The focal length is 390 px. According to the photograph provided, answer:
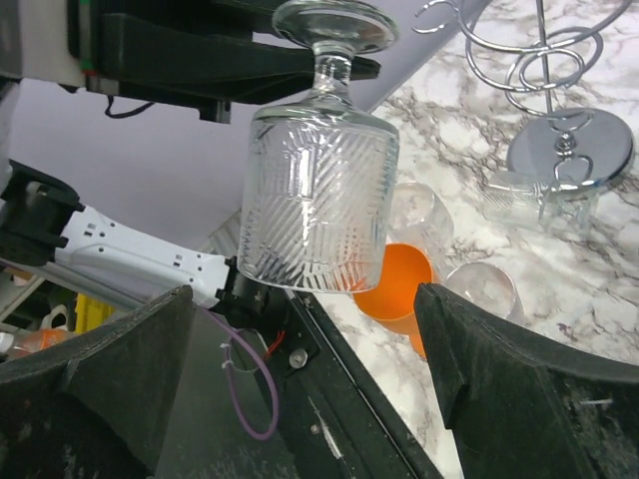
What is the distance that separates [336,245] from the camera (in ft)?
0.51

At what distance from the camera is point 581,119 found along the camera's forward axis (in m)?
0.52

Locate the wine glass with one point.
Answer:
(318,200)

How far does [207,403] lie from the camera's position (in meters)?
0.62

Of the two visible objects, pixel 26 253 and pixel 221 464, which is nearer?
pixel 26 253

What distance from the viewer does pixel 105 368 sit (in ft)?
0.29

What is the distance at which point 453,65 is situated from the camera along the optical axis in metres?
0.73

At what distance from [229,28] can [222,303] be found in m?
0.39

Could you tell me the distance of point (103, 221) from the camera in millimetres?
460

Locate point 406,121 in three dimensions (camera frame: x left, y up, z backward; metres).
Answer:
(-0.155, 0.224, -0.721)

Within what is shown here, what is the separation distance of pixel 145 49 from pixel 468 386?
0.16m

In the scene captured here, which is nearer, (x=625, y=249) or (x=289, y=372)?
(x=625, y=249)

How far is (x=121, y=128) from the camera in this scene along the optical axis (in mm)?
631

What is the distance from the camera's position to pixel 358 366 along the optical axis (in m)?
0.54

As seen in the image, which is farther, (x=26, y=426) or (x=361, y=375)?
(x=361, y=375)

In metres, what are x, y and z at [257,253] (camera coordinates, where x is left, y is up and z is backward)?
(0.027, -0.005, -0.163)

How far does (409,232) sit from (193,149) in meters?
0.48
